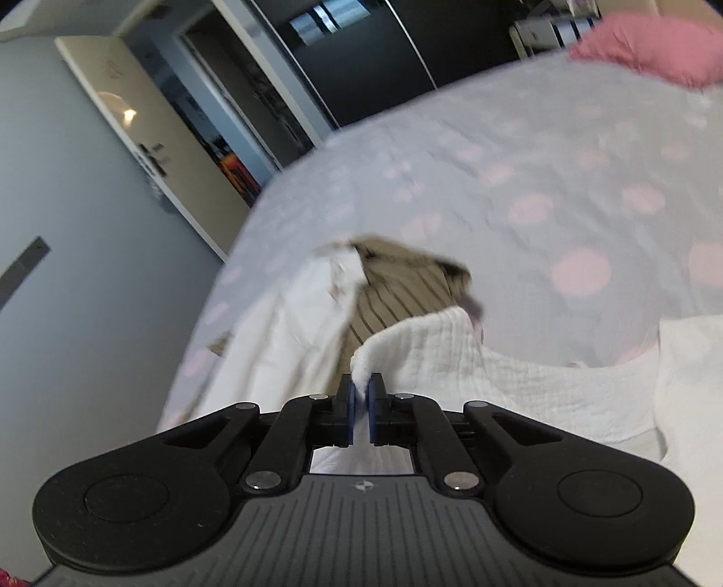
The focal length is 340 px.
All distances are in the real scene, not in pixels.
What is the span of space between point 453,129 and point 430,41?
147.0 cm

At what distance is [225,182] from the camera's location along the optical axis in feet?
7.210

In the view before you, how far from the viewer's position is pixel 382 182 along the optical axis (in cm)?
75.4

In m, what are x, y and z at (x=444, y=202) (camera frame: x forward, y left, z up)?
(0.560, -0.144, 0.173)

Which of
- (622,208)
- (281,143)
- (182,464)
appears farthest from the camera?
(281,143)

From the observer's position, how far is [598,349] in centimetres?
25.8

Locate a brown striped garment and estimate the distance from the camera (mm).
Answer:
(398, 289), 311 mm

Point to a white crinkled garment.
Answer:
(520,384)

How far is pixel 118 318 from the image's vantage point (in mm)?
1148

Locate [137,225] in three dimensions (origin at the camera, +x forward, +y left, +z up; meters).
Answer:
(1.348, 1.098, 0.372)

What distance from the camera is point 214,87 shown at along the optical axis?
100.19 inches

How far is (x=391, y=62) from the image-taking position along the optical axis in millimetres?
1757

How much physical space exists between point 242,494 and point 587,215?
475mm

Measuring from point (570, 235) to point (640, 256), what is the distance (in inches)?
3.89

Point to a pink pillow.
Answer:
(646,45)

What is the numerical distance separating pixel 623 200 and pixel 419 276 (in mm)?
324

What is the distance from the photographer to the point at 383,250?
1.305 ft

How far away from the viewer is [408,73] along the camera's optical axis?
5.901 feet

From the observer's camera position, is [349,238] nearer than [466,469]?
No

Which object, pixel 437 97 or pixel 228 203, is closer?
pixel 437 97
